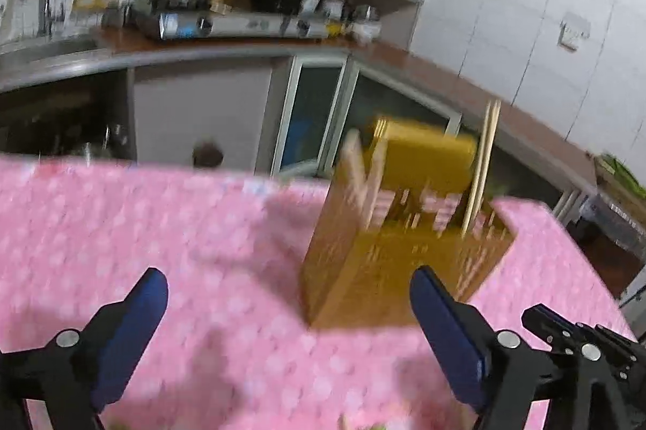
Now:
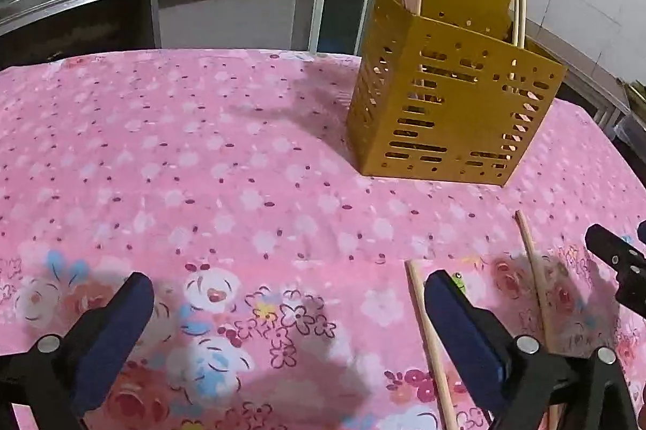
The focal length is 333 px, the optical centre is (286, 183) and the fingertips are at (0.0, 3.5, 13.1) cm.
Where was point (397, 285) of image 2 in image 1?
out of view
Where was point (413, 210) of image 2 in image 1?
[352, 365]
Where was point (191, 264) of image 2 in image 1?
[161, 418]
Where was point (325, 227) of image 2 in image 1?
[272, 386]
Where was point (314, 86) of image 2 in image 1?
[273, 229]
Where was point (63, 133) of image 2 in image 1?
[38, 263]
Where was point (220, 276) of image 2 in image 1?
out of view
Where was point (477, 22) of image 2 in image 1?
[436, 178]
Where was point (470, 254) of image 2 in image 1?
[400, 403]
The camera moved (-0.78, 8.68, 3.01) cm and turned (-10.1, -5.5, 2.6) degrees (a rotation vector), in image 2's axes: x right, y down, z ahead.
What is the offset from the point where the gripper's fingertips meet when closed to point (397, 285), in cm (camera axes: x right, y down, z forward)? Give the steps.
Same point in image 1: out of view, so can't triangulate
Depth ≈ 18.8 cm
Right of the camera ≈ 6.7 cm
Down from the camera ≈ 6.2 cm
From the fingertips = (right, down, depth) − fingertips = (6.7, 6.2, 18.8) − (0.0, 3.5, 13.1) = (6.7, 2.7, 5.7) cm
Between the fingers? no
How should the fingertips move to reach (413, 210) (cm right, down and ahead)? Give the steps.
Same point in image 1: (352, 365)
Lens distortion: too large to triangulate
Depth ≈ 23.2 cm
Right of the camera ≈ 9.4 cm
Down from the camera ≈ 2.0 cm
From the fingertips = (right, down, depth) − fingertips = (9.4, 2.0, 23.2) − (0.0, 3.5, 13.1) = (9.4, -1.5, 10.1) cm
Between the fingers? no
